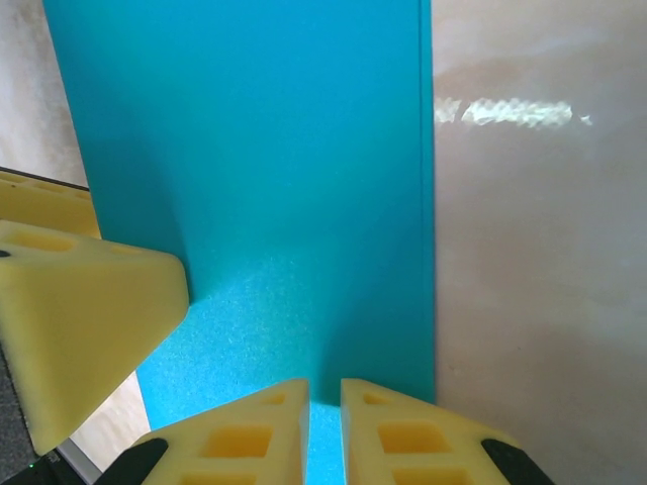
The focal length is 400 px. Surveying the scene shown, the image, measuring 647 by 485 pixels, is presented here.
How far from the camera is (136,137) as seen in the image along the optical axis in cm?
10.4

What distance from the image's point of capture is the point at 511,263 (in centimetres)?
6.8

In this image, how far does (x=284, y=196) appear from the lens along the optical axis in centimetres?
8.9

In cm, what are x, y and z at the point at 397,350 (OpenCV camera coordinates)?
(1.6, 2.2, 8.4)

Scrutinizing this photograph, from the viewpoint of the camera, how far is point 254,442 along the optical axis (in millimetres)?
71

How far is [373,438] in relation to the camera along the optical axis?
6.4cm

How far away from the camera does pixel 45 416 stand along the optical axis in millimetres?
61

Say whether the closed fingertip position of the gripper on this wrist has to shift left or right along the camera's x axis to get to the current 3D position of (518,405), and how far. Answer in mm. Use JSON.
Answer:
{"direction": "right", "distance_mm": 36}

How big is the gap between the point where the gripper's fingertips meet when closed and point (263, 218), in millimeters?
44

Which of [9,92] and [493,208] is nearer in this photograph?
[493,208]

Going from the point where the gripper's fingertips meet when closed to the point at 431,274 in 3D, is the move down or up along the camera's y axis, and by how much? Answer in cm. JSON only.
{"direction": "up", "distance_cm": 3.0}

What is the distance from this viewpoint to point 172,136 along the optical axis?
0.327 feet

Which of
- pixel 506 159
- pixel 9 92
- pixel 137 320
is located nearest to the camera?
pixel 506 159

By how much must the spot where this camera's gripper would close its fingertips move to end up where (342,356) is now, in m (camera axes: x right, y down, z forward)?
(0.004, -0.010, -0.001)

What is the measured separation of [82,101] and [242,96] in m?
0.05

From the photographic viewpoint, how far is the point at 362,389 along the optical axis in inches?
3.25

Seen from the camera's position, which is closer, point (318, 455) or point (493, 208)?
point (493, 208)

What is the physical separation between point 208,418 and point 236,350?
3.9cm

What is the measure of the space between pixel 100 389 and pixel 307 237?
0.164 ft

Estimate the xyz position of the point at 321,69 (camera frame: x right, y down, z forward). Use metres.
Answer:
(0.000, -0.035, 0.077)

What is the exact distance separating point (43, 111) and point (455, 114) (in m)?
0.17

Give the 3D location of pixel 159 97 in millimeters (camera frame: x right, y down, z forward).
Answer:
(-41, -37, 98)

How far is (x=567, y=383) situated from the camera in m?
0.07

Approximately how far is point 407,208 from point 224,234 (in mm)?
49

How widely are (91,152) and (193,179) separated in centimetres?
3.5

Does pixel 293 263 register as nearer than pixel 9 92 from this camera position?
Yes

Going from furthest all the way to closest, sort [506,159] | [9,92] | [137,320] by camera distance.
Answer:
[9,92], [137,320], [506,159]
